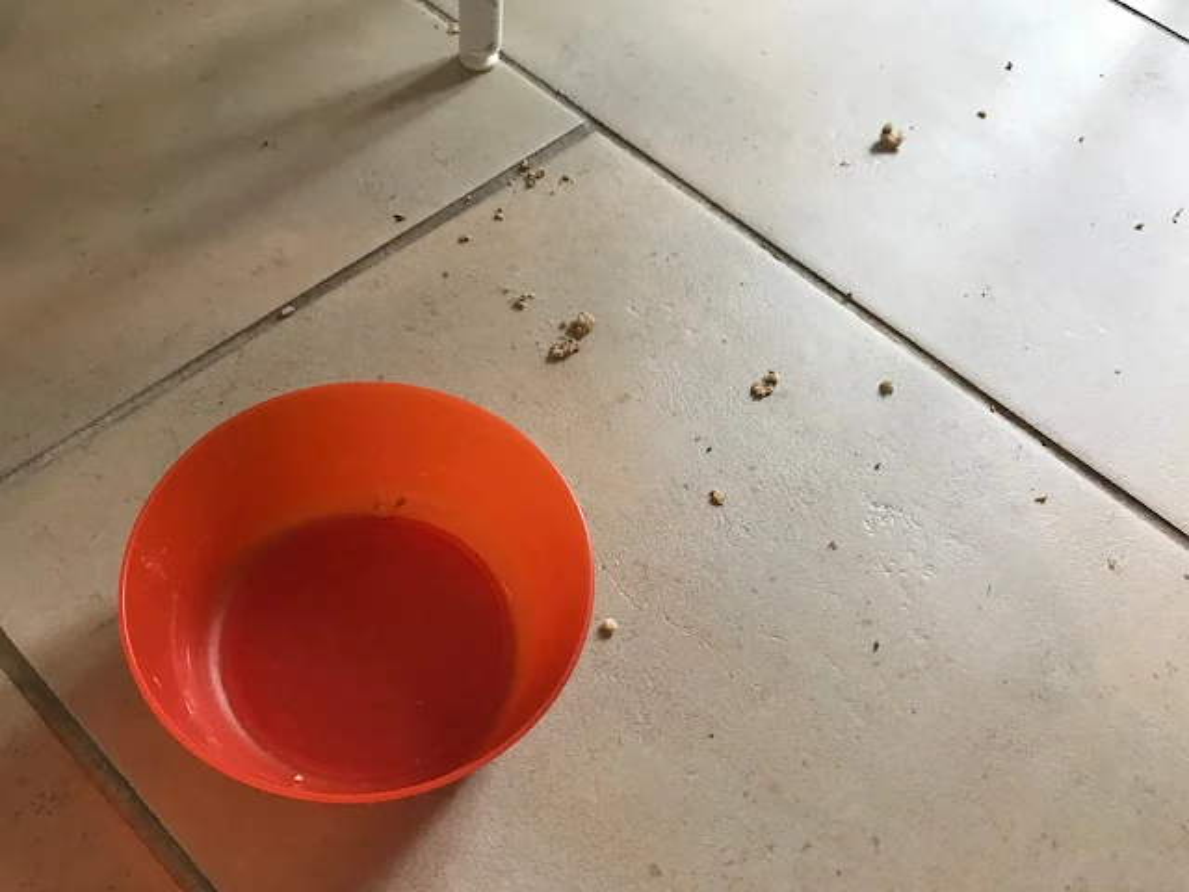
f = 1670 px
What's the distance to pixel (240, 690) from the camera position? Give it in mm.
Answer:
518
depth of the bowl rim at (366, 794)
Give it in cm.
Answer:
45.7
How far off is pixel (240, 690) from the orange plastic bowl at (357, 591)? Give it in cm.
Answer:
4.9
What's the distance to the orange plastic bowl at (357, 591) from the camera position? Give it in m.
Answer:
0.540
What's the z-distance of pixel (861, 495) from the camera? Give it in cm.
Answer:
58.3
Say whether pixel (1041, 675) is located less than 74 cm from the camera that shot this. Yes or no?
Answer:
yes
